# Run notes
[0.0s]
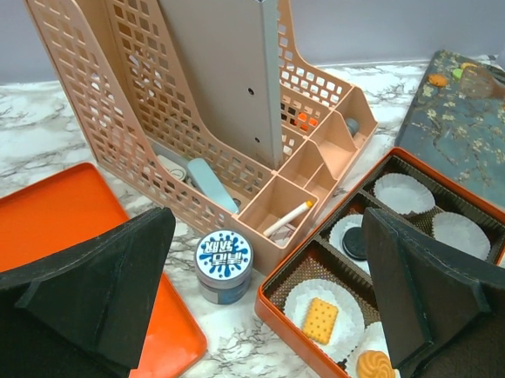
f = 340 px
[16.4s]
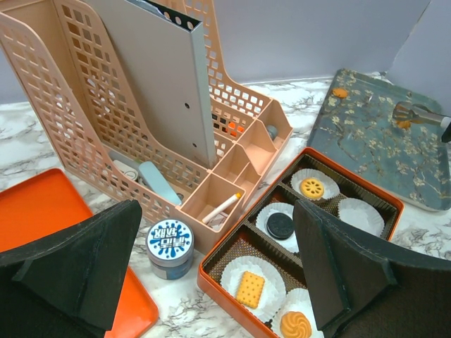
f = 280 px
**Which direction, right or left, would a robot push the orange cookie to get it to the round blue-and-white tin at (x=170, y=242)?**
left

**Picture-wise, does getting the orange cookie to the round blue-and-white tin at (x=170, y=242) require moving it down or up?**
up

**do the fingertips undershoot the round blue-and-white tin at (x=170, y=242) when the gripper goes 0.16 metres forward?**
no

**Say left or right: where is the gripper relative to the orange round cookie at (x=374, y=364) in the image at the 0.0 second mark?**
left

